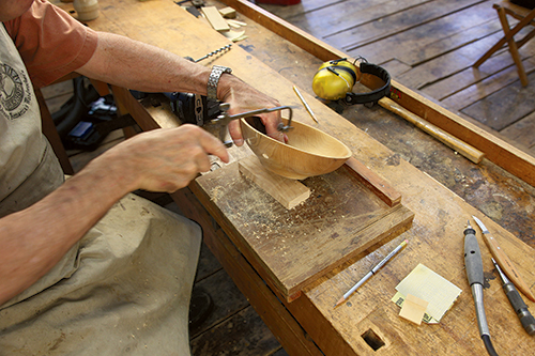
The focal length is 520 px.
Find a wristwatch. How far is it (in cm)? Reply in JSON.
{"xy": [215, 80], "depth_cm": 103.7}
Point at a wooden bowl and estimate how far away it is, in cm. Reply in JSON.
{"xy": [296, 150], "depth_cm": 78.7}
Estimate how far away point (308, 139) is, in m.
0.910
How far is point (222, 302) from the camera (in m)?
1.323
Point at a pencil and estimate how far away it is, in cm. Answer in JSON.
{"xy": [370, 273], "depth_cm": 77.2}
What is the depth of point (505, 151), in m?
0.985
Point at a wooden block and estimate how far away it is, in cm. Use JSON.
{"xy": [274, 183], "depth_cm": 86.5}
